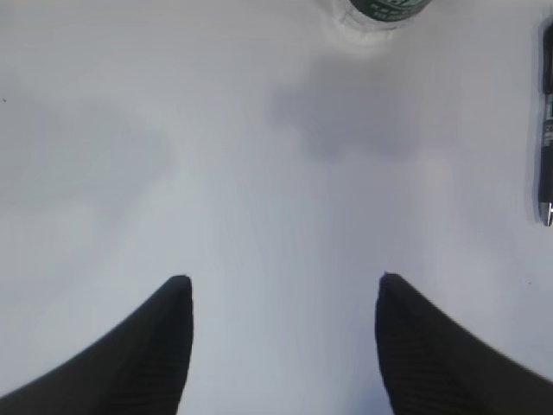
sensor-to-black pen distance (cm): 27.7
